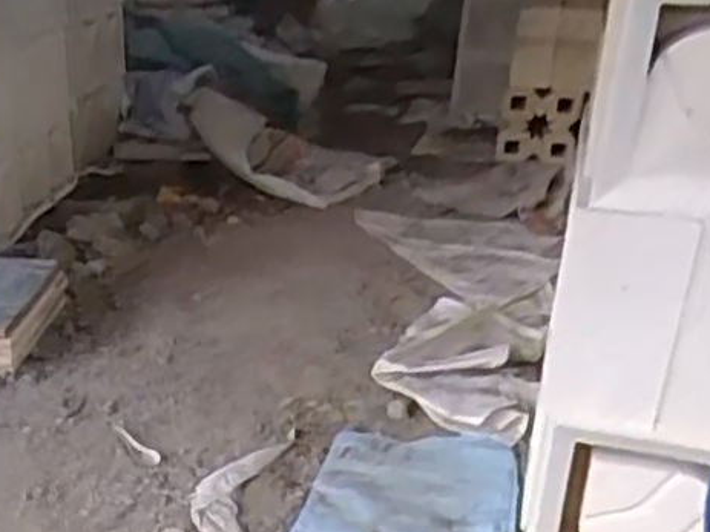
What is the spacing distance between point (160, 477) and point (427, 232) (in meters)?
1.327

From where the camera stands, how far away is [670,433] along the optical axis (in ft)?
3.344

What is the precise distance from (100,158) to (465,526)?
5.976 feet

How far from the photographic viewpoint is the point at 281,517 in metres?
1.194

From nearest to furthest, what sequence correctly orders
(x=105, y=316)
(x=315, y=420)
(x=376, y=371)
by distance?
(x=315, y=420)
(x=376, y=371)
(x=105, y=316)

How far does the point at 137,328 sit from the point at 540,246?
3.537 feet

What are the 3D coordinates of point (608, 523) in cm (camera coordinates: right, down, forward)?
(25.1, 26.4, 107.4)

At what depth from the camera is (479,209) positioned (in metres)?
2.667

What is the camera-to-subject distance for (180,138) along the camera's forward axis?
286.9 centimetres

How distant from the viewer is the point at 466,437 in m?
1.411

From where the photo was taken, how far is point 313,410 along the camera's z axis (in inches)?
58.45

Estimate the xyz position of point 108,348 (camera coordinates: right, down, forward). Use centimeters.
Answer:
(-41.7, 13.9, 165.9)

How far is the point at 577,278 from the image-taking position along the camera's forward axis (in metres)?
0.984

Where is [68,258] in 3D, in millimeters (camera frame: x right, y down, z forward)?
(-556, -18, 1901)

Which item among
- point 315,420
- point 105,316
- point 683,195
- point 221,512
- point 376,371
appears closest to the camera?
point 683,195

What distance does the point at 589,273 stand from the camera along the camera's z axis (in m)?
0.977

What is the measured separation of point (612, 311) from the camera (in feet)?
3.201

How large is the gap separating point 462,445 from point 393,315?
503 millimetres

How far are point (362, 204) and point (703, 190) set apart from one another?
1745 millimetres

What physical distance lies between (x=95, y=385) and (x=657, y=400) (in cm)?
83.7

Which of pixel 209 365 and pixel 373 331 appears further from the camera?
pixel 373 331

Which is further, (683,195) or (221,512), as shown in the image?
(221,512)
